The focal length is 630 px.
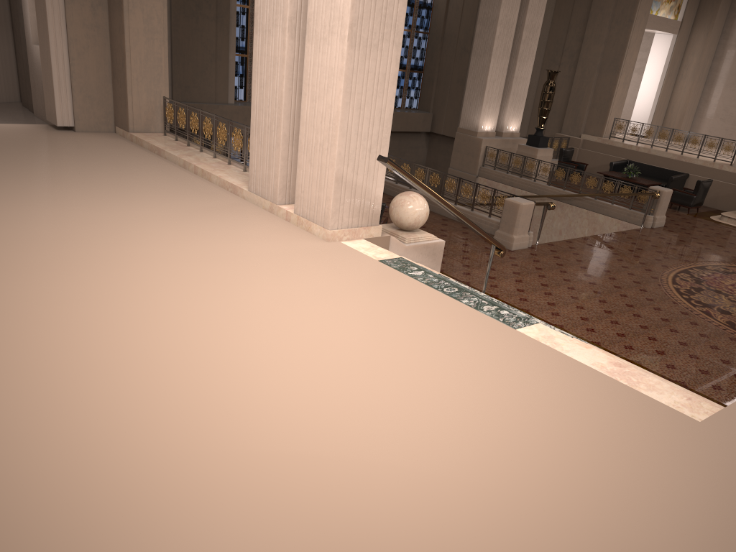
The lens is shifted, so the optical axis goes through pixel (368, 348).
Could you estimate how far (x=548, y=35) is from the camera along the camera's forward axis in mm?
20019

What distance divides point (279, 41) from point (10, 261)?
3.60 metres

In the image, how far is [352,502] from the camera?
3059 mm

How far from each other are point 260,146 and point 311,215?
1.26 metres

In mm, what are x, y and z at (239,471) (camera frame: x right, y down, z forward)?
(-642, 612, 3167)

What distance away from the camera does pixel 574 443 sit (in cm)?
376

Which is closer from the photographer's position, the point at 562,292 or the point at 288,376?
the point at 288,376

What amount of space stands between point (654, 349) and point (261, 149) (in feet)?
17.4

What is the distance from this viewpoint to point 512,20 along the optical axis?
15.9m

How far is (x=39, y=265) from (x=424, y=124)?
68.6 ft

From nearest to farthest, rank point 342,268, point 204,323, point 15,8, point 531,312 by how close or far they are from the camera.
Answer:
point 204,323 → point 342,268 → point 531,312 → point 15,8

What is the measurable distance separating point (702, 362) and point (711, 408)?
3533 millimetres

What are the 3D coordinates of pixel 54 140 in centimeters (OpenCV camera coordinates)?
(-490, -325, 990)

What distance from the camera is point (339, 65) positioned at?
6104 mm

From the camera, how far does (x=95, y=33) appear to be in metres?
10.3

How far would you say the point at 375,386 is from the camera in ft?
13.5

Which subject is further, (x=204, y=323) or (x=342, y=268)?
(x=342, y=268)

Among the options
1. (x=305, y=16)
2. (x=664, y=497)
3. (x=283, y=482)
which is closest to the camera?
(x=283, y=482)

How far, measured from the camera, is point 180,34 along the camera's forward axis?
1747 cm

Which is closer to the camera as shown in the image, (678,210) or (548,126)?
(678,210)

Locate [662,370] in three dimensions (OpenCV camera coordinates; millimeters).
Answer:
(3339, 248, 7184)

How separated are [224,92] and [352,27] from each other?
1445 cm

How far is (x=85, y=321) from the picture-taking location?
4.44 metres
